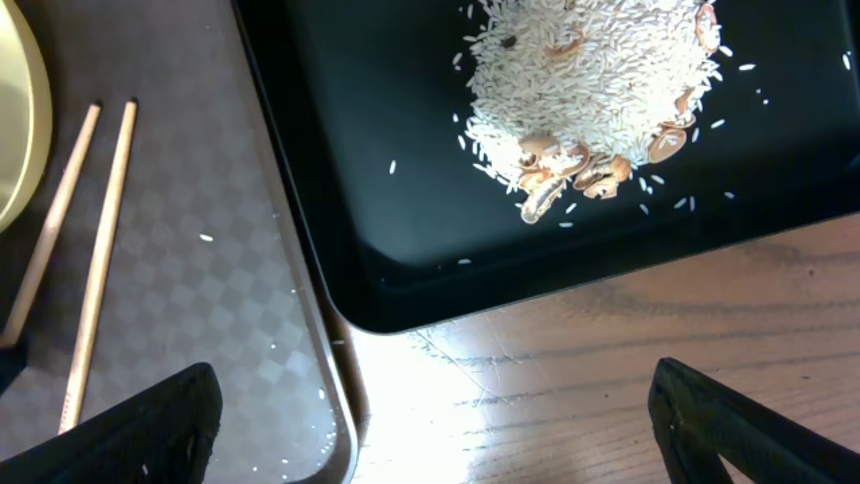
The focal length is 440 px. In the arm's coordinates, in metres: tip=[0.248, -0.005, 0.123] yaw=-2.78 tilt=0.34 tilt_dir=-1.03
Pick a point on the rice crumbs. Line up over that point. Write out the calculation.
Rice crumbs: pixel (590, 81)
Where the gripper would land: (442, 284)
Offset right in the image ≈ 0.070 m
Offset up in the image ≈ 0.100 m
Image right, in the arm's axes = (cos(yaw), sin(yaw)) = (cos(-2.78), sin(-2.78)) = (-0.935, -0.354)
Image up, in the arm's axes = (-sin(yaw), cos(yaw)) = (0.354, -0.935)
Move = offset right · image right + offset up · image up = 0.070 · (-0.935, -0.354) + 0.100 · (0.354, -0.935) = (-0.030, -0.118) m
Target = tip + move = (0.248, -0.005) + (-0.030, -0.118) = (0.218, -0.123) m
Distance to move = √((-0.030)² + (-0.118)²) = 0.122 m
Already lined up (within 0.02 m)? 0.122 ≥ 0.02, so no
